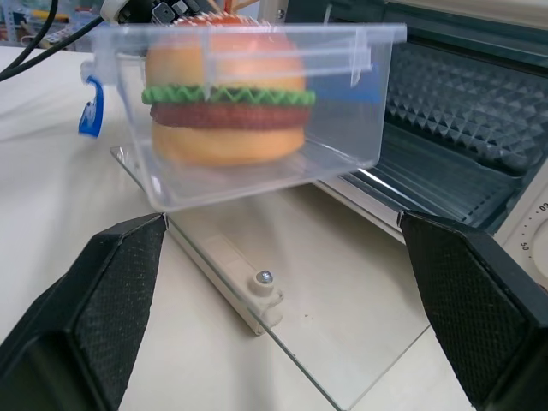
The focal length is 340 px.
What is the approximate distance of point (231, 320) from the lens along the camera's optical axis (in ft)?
0.623

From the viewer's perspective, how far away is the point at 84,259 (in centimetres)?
6.8

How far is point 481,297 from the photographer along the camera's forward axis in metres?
0.065

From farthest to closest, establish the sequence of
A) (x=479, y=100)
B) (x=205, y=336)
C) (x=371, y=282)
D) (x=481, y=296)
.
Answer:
(x=479, y=100)
(x=371, y=282)
(x=205, y=336)
(x=481, y=296)

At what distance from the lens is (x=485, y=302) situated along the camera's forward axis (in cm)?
6.4

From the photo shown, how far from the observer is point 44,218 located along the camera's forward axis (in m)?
0.247

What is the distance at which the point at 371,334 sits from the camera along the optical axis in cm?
19.7

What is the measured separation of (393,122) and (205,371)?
354 millimetres

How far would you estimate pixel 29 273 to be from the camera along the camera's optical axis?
0.659 feet

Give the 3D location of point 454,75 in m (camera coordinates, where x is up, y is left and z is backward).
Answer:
(0.129, -0.185, -0.334)

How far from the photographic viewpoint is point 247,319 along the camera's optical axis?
19.1cm

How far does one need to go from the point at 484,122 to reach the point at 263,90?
0.910ft

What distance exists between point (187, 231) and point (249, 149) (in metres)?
0.103

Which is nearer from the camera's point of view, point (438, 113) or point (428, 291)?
point (428, 291)

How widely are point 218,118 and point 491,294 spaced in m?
0.129

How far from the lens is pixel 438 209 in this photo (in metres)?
0.267

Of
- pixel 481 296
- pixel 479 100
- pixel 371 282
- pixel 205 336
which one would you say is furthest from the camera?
pixel 479 100

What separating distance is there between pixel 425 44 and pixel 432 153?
129 millimetres

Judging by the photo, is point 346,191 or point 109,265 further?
point 346,191

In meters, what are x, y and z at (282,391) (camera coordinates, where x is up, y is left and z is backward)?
(-0.089, -0.006, -0.160)

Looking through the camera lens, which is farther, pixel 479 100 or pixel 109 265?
pixel 479 100

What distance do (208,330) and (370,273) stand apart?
0.405ft

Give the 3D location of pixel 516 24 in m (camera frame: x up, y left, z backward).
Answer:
(0.112, -0.153, -0.207)
